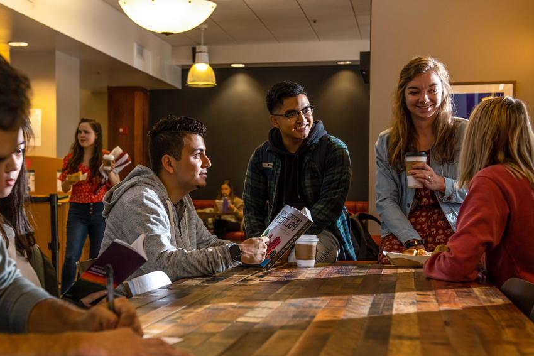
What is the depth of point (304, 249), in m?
2.785
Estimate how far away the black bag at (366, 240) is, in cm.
439.5
